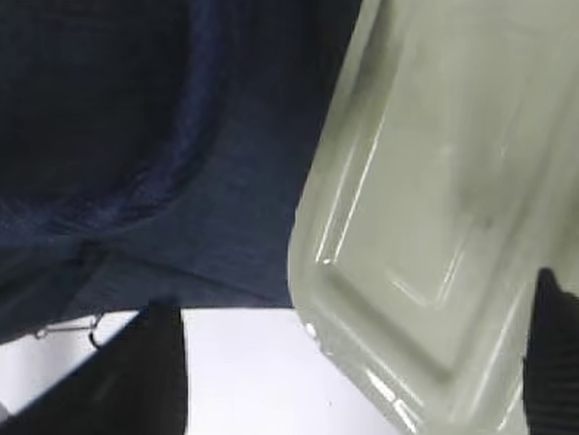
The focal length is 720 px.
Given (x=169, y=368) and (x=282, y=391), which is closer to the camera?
(x=169, y=368)

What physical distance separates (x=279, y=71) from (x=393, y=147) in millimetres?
79

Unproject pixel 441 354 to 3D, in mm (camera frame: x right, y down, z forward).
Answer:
(36, 33, 172)

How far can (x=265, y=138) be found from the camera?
0.264 metres

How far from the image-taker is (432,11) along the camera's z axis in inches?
6.70

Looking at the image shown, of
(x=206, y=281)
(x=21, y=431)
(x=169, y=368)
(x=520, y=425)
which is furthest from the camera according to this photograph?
(x=206, y=281)

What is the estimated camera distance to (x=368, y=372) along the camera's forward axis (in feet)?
0.650

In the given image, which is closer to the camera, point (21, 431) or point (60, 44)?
point (21, 431)

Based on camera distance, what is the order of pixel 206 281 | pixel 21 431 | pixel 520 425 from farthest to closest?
pixel 206 281, pixel 520 425, pixel 21 431

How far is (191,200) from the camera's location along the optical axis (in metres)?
0.273

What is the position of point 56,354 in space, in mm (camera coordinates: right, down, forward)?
(-172, 102, 568)

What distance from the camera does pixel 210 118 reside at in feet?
0.546

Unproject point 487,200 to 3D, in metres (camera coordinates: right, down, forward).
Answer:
(0.044, -0.004, 0.159)

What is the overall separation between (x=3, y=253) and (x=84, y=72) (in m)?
0.073

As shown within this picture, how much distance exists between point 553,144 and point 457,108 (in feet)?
0.090

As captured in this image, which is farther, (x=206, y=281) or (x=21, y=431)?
(x=206, y=281)

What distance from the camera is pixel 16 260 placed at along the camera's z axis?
0.253 meters

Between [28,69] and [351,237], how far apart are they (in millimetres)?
97

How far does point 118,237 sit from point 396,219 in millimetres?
132

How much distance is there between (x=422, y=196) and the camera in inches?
6.90

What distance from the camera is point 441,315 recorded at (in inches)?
6.74

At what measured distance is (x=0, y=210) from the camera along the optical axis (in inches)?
6.65

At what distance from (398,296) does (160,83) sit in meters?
0.095
